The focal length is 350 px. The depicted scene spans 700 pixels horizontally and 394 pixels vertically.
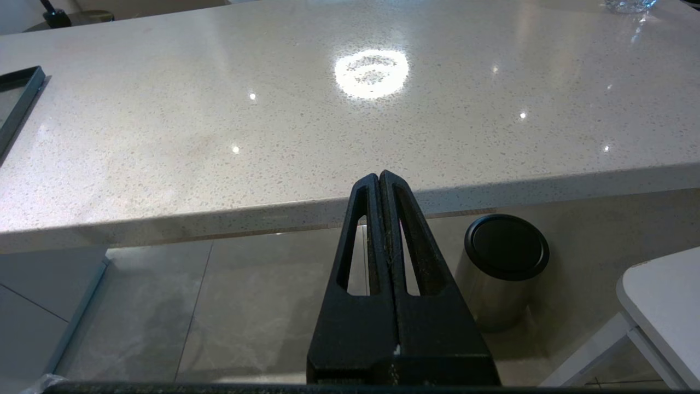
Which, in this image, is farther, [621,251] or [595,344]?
[621,251]

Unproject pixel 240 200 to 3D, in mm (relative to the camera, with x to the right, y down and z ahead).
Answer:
(-115, 2, 358)

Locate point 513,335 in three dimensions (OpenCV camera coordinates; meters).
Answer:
(0.475, 0.404, 1.025)

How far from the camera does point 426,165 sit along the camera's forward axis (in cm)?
36.1

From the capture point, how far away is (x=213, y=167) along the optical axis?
1.306 ft

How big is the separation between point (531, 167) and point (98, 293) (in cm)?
147.7

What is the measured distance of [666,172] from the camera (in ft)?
1.086

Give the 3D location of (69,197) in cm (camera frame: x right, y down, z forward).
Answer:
(-32.3, -0.2, 39.3)

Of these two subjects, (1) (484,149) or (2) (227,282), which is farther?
(2) (227,282)

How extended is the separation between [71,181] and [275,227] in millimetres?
264

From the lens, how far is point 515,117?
396mm

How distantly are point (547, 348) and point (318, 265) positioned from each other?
2.443ft

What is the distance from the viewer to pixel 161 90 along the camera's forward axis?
534 mm

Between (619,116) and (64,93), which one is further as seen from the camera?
(64,93)

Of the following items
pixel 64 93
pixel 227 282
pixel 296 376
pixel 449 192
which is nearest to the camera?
pixel 449 192

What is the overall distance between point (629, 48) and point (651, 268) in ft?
0.984

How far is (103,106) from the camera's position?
521 mm

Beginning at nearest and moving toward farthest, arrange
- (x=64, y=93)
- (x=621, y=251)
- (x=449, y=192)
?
(x=449, y=192), (x=64, y=93), (x=621, y=251)

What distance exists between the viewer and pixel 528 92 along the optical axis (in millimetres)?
424

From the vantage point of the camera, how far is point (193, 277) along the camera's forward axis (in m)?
1.264

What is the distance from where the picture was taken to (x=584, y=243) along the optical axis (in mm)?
773

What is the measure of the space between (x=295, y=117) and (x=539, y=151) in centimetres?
28.4

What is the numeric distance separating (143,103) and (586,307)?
966 millimetres
